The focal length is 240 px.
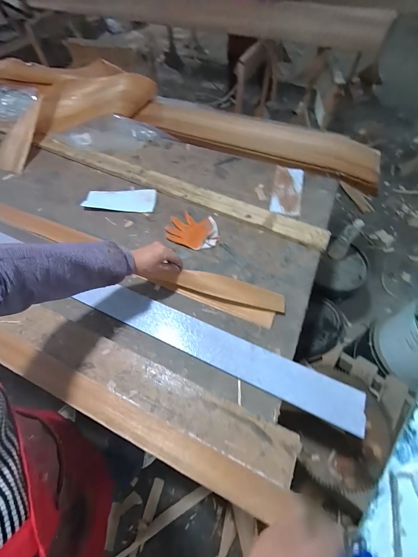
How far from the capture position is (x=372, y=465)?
0.666m

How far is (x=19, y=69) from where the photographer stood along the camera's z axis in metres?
1.275

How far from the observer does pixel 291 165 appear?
0.913 meters

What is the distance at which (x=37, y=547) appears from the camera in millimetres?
211

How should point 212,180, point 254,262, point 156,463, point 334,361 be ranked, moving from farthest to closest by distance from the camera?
point 156,463
point 212,180
point 334,361
point 254,262

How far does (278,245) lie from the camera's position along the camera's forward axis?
0.713m

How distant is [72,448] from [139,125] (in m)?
1.143

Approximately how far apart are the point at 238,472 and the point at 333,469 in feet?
1.264

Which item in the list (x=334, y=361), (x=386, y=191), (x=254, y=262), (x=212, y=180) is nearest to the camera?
(x=254, y=262)

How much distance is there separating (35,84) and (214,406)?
177.4 cm

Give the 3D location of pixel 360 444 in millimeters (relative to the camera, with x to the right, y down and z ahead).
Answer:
(403, 440, 675)

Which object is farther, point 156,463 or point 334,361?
point 156,463

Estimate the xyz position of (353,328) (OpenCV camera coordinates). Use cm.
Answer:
(84.6, 29.0, 145.7)

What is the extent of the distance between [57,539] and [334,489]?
60.9cm

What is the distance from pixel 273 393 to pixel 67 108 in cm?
131.1

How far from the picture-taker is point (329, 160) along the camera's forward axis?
3.187 feet

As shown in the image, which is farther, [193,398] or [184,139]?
[184,139]

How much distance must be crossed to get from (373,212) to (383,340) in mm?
1518

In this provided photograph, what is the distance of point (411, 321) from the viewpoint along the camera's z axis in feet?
2.865

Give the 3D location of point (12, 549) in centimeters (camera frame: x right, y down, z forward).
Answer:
(-15.4, 21.2, 19.5)

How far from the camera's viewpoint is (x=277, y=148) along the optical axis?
103.9cm

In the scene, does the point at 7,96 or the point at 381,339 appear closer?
the point at 381,339

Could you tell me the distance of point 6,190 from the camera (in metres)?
0.917
